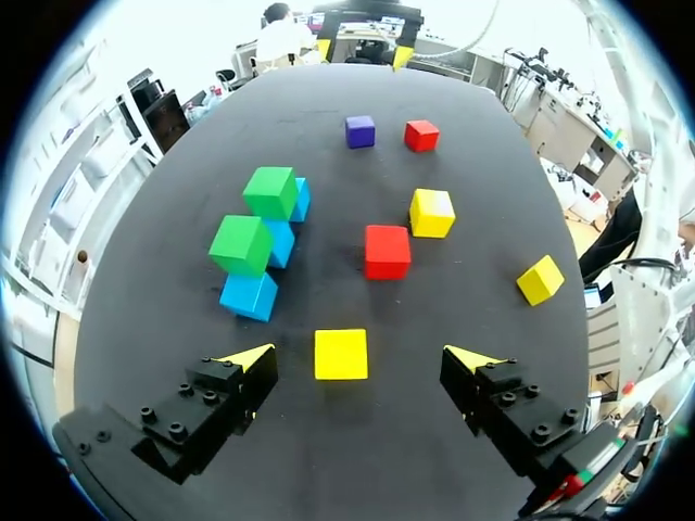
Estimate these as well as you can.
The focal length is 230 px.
- Tell me how far into the scene the spot at x=340, y=445 sits, measured from the camera. (in centimetres) Tell me briefly.
- Depth: 12.6 centimetres.
- Depth of the spot at x=542, y=200 from the viewer, in centimetres? Tell me briefly.
- The depth is 23.4 centimetres.
- Using depth, how far is the spot at x=203, y=200 from the yellow cube seen at x=342, y=354, in centimetres? Tell me briefly.
- It's about 24.2 centimetres.
- I'd like the distance from the camera to the yellow cube seen at x=342, y=354. (in centimetres) Tell me briefly.
- Depth: 13.0 centimetres.
- What's the camera depth reading for the spot at x=203, y=200, in centimetres? Tell me briefly.
- Roughly 22.5 centimetres from the viewpoint.
- Please report the distance between the lens and the spot at x=281, y=287. (in centimetres) Tell me briefly.
- Estimated at 17.9 centimetres.
- How far from the camera would you say the spot at x=426, y=321 is, in centimetres? Tell me briefly.
- Close to 16.8 centimetres.
